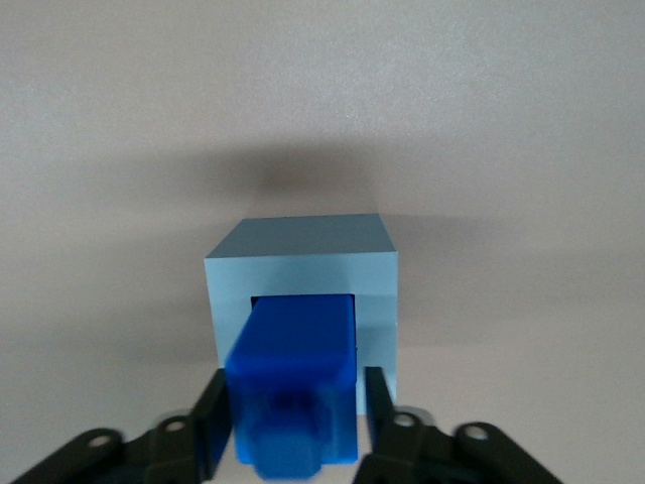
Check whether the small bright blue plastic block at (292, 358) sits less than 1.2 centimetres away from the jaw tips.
Nope.

